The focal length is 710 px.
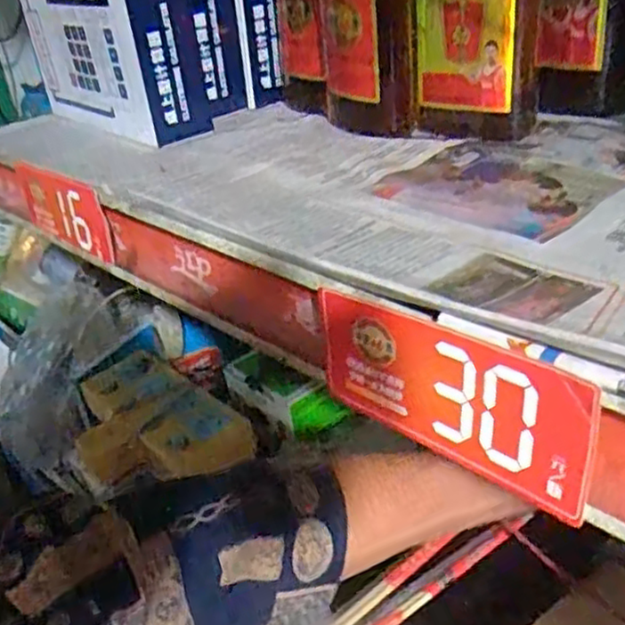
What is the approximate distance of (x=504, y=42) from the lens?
37.2cm

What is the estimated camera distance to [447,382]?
0.197m

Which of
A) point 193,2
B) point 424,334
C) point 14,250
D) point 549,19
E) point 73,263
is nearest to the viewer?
point 424,334

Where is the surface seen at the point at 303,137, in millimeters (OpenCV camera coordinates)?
(-6, -105, 427)

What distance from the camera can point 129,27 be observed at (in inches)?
16.67

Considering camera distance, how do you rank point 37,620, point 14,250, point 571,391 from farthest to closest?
point 14,250, point 37,620, point 571,391

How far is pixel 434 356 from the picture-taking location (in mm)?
198

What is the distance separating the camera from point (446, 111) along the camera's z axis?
415 mm

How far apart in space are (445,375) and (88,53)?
38.9 centimetres

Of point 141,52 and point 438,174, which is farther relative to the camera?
point 141,52

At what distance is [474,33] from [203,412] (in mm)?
400

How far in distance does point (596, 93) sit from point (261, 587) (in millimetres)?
334

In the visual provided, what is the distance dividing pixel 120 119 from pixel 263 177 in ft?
0.507

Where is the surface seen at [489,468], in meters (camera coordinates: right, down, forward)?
(0.048, 0.042, 0.194)

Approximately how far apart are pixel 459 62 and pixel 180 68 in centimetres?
17.2

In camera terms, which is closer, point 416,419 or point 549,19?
point 416,419

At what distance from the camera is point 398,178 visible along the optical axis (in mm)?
357

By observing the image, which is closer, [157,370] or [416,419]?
[416,419]

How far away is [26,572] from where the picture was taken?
26.4 cm

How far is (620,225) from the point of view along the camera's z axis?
280mm

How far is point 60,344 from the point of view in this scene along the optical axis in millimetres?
748

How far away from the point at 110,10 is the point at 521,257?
294mm

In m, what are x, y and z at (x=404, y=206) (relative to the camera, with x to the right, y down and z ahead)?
(0.042, -0.048, 0.322)
